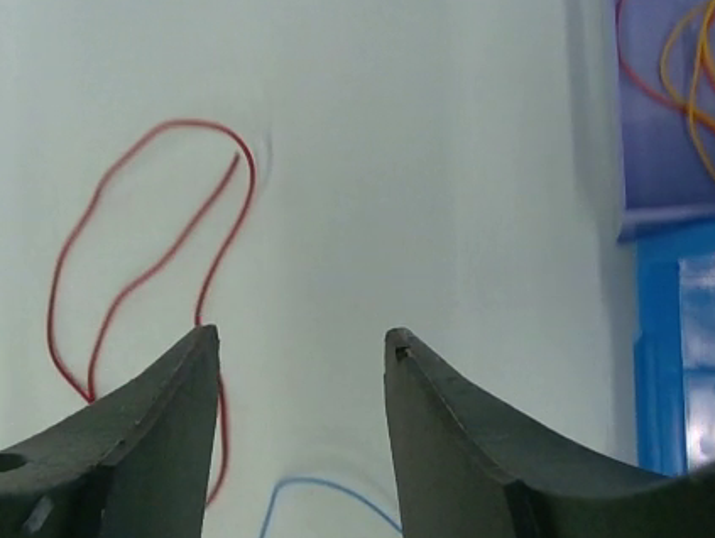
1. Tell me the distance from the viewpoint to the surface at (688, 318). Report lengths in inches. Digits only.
12.3
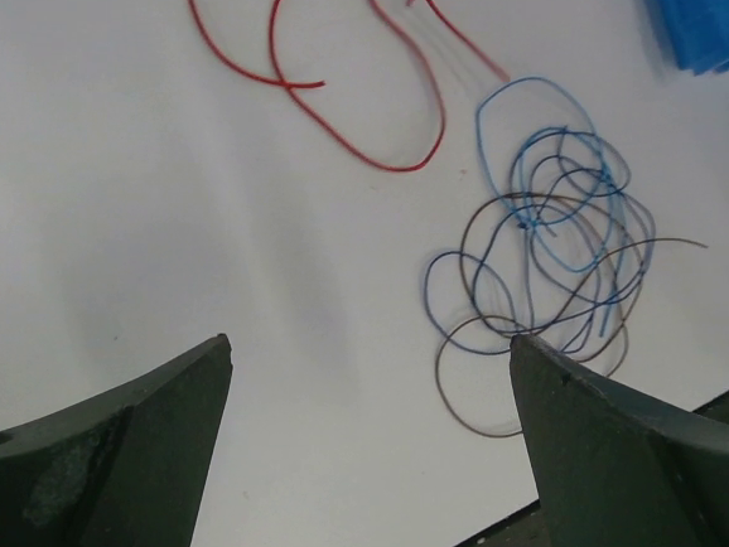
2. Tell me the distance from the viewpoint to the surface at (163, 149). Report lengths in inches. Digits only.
12.1
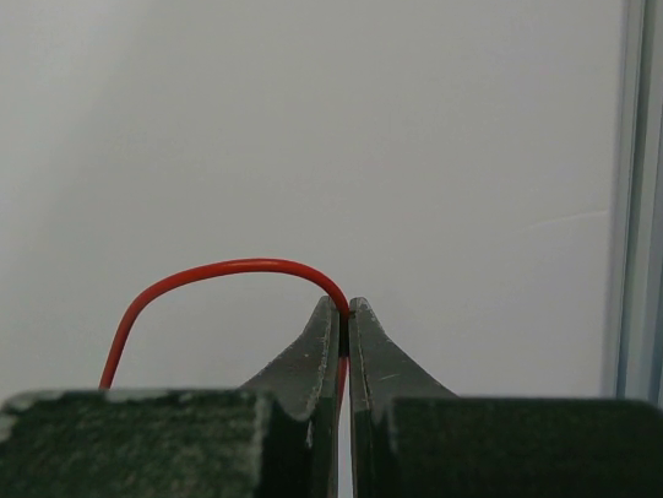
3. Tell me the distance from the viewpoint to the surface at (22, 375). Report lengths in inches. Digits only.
10.1
